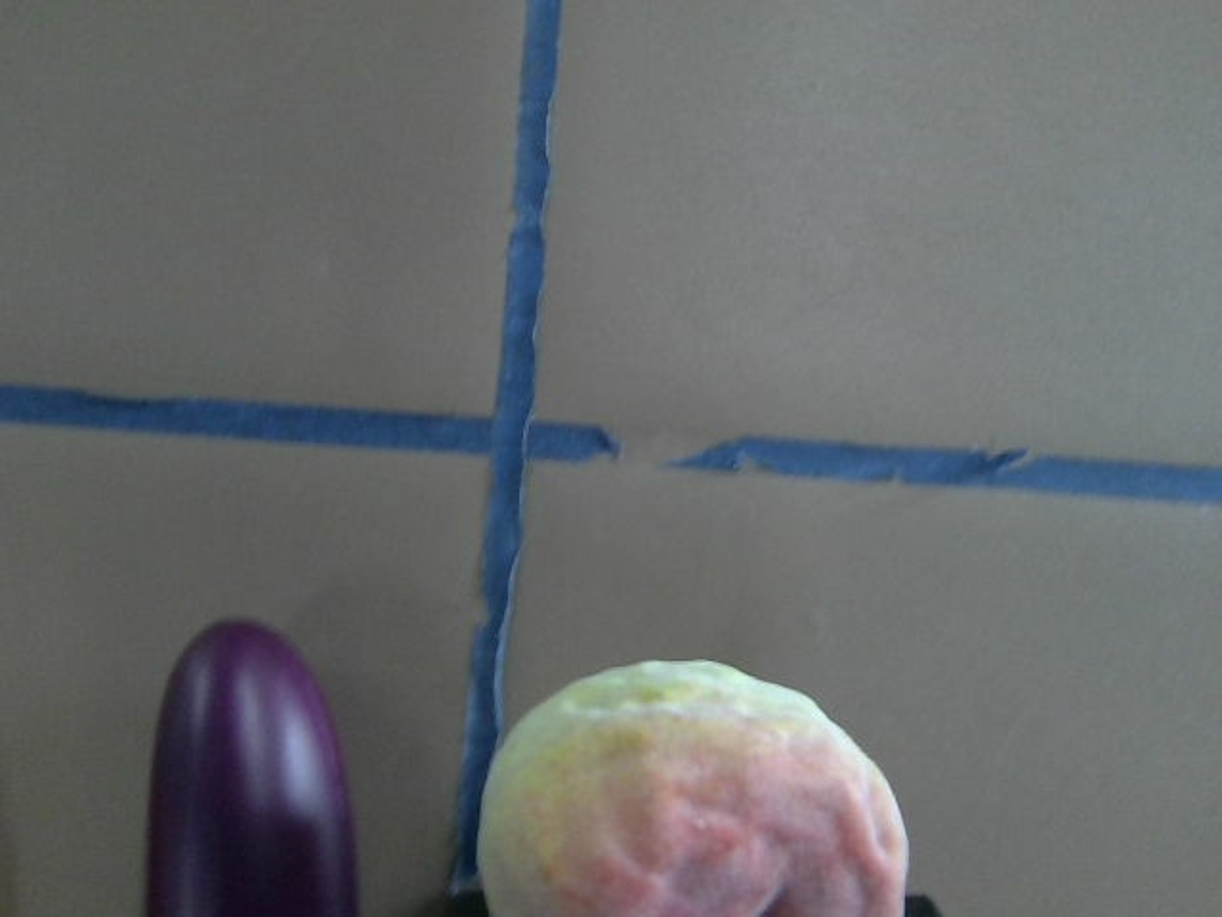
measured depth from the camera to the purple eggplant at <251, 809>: 179 millimeters
